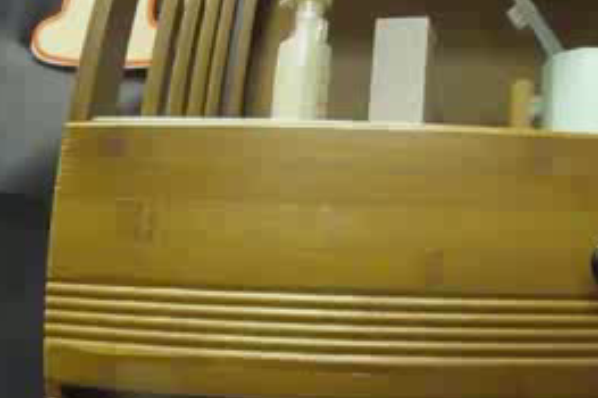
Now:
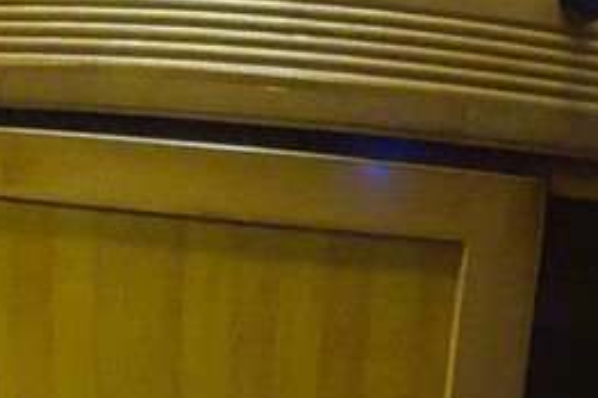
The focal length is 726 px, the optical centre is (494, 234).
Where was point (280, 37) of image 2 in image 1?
[358, 329]
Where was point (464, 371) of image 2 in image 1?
out of view
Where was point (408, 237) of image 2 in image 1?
out of view
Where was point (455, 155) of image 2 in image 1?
out of view
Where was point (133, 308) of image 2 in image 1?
out of view
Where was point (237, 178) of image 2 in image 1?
out of view
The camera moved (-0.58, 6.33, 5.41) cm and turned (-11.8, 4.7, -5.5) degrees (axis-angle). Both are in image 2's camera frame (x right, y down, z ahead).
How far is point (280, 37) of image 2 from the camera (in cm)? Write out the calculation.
Same point in image 1: (358, 329)
Lens distortion: too large to triangulate
Depth ≈ 27.6 cm
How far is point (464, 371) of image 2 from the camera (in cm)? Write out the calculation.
Same point in image 1: out of view, so can't triangulate
Depth ≈ 31.9 cm
